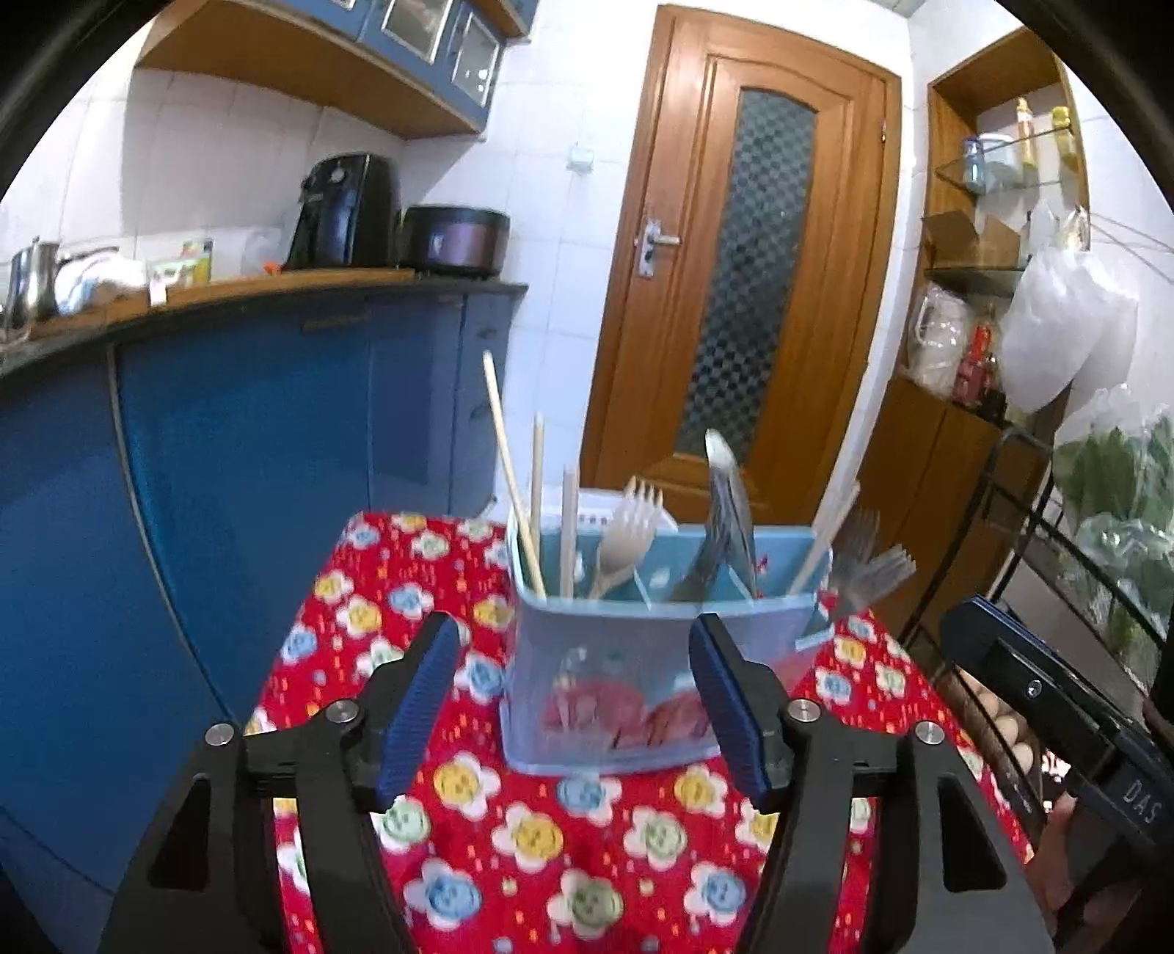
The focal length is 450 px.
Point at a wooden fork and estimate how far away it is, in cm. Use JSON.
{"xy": [632, 522], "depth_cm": 23.6}
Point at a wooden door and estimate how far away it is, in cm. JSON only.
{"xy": [749, 294], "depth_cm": 122.0}
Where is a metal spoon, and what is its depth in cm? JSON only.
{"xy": [723, 500], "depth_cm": 24.9}
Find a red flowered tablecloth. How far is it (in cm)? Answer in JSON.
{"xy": [529, 837], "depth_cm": 20.1}
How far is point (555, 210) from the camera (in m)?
1.21
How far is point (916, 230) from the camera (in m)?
0.94
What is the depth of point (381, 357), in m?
0.73
